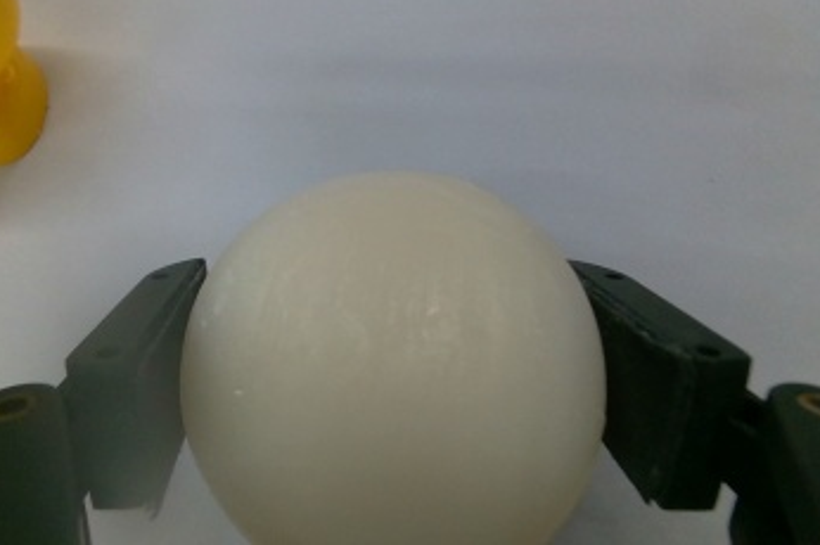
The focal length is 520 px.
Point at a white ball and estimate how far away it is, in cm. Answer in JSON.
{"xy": [394, 368], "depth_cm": 6.8}
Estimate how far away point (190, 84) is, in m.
0.181
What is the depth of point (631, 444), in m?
0.076
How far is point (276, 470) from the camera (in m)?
0.070
